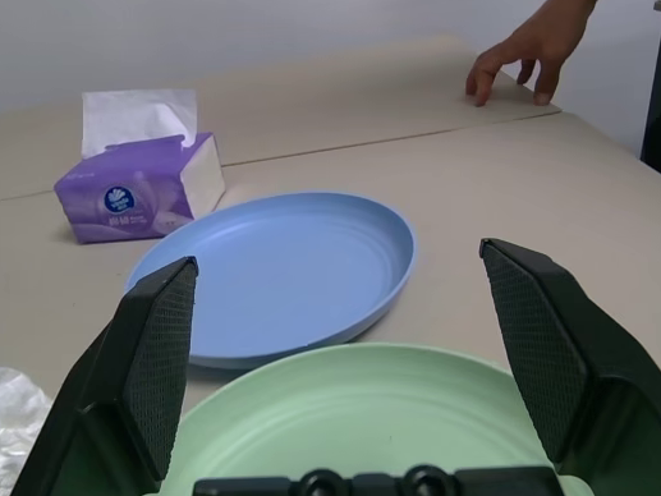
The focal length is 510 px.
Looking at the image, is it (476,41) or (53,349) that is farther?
(476,41)

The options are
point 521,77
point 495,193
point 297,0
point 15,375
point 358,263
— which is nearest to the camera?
point 15,375

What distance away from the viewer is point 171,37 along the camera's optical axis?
989mm

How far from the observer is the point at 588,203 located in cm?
39.5

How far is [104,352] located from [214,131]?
657mm

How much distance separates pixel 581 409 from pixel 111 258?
1.313ft

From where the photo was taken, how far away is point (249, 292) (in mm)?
334

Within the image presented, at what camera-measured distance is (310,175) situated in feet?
1.685

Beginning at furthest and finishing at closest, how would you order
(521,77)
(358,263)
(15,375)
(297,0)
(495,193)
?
(297,0)
(521,77)
(495,193)
(358,263)
(15,375)

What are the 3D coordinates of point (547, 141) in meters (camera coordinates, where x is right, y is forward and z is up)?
(0.219, 0.515, 0.108)

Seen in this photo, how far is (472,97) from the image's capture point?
0.668 meters

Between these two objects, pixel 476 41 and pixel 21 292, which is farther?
pixel 476 41

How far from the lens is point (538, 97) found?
0.586m

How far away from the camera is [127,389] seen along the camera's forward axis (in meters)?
0.079

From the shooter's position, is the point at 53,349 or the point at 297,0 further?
the point at 297,0

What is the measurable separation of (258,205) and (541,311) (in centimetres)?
32.3

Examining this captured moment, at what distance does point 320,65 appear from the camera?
1.012 metres

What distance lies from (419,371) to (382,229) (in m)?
0.134

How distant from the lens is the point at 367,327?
0.962ft

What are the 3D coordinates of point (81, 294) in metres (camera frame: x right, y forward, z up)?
(-0.190, 0.371, -0.036)

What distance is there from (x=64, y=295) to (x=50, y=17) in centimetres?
85.3

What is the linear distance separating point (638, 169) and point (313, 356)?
34.9cm

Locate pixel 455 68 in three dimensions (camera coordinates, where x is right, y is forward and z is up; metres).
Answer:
(0.203, 0.818, 0.292)
